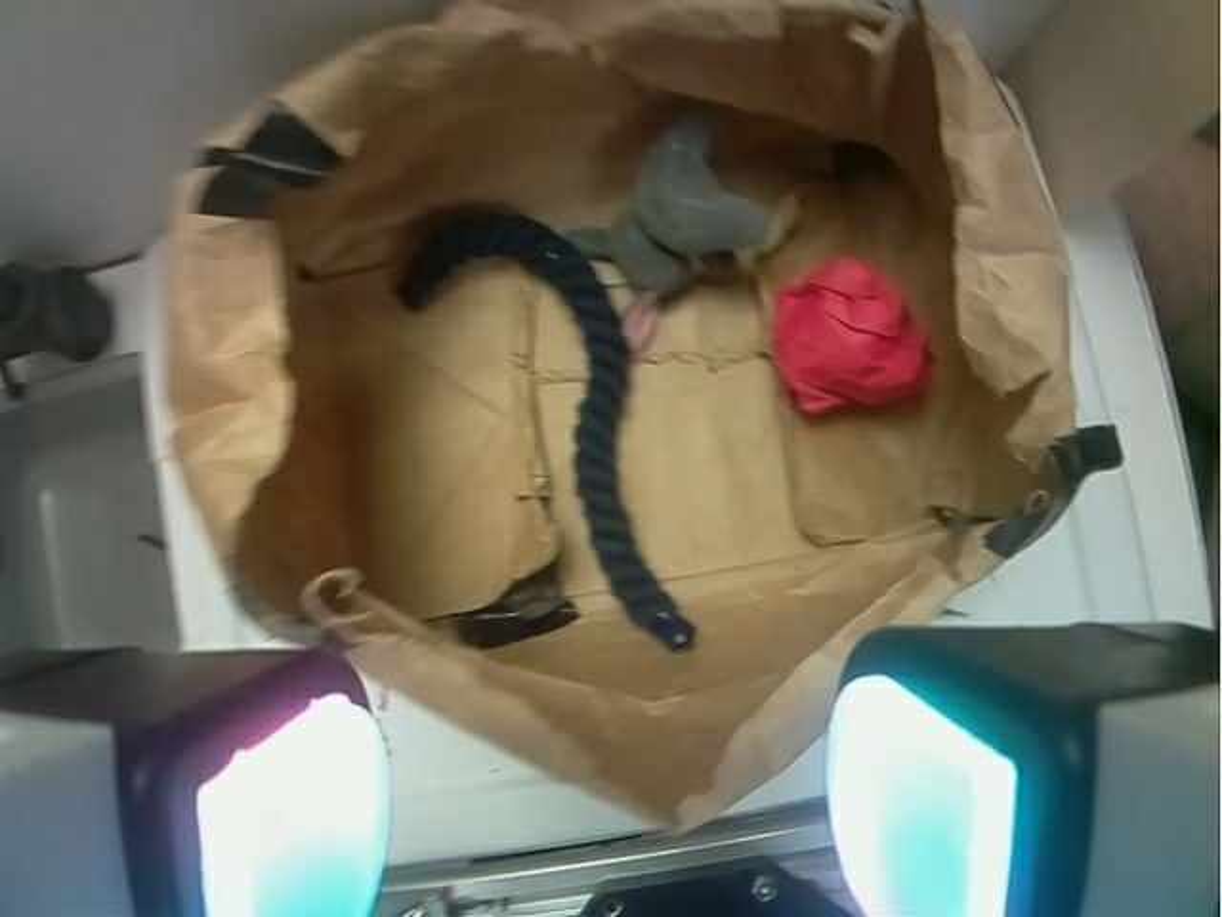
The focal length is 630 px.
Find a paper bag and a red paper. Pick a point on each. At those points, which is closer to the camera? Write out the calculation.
Paper bag: at (375, 449), depth ≈ 26.4 cm
Red paper: at (850, 344), depth ≈ 21.7 cm
Compare the depths: 21.7 < 26.4
Closer to the camera: red paper
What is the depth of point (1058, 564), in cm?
25.3
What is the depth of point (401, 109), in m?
0.213
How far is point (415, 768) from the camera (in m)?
0.254
